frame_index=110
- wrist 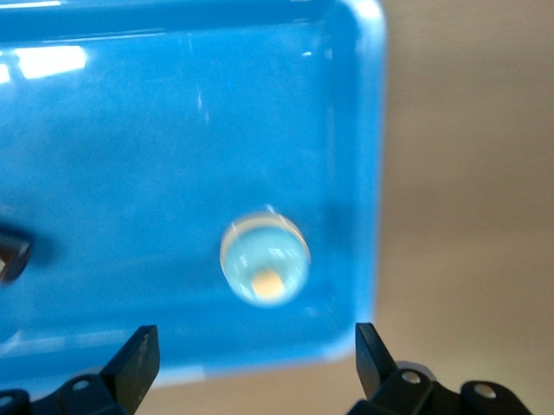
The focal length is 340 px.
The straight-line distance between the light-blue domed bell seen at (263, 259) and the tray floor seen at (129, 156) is 112 mm.
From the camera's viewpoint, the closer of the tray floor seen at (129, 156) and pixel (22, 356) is the tray floor seen at (129, 156).
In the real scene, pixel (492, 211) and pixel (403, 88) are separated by 130 mm, point to point.
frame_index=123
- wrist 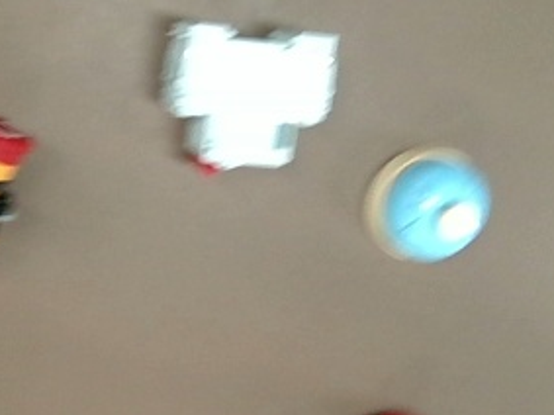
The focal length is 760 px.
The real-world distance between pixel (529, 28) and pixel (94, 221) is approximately 269 mm.
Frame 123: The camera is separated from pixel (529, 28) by 463 mm.
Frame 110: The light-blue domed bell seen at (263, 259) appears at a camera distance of 218 mm.
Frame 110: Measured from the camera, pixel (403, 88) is 225 mm away.
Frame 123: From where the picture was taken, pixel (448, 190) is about 435 mm away.
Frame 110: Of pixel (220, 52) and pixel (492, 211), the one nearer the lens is pixel (220, 52).
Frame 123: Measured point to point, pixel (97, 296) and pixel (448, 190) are 203 mm apart.
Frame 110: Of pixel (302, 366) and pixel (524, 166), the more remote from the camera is pixel (302, 366).
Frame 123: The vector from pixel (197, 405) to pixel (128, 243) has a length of 116 mm.
